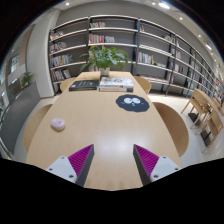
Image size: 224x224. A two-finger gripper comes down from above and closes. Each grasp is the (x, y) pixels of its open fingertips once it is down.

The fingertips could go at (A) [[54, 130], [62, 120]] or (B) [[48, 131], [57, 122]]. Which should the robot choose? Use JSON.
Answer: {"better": "A", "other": "finger_hits_object"}

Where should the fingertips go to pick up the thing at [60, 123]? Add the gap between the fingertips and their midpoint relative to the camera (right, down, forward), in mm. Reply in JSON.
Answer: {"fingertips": [[53, 130], [65, 120]], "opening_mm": 83, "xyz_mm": [-263, 67, 372]}

